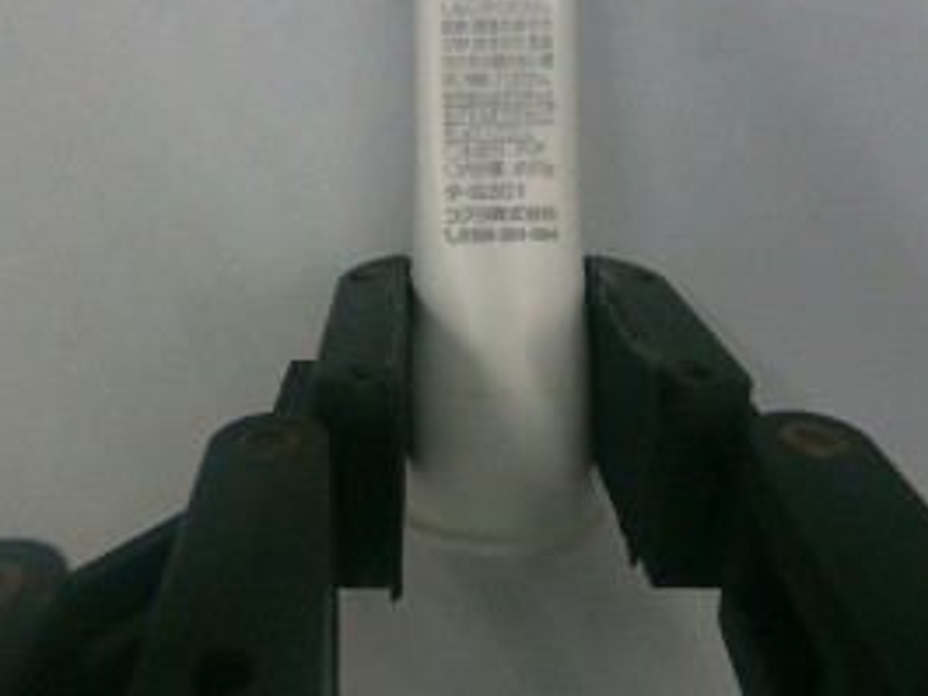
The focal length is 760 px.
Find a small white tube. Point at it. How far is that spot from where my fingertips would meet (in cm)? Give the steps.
Where the fingertips would meet: at (486, 319), depth ≈ 11.2 cm
Small white tube: at (502, 459), depth ≈ 8.8 cm
Ahead = object depth - fingertip depth = 8.8 - 11.2 = -2.4 cm
Right of the fingertips ≈ 0.0 cm
Down from the fingertips ≈ 1.5 cm
Distance = √(ahead² + right² + down²) = √((-2.4)² + 0.0² + 1.5²) = 2.8 cm
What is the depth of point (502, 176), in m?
0.09
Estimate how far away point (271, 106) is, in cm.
11.2
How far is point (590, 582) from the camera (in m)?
0.11
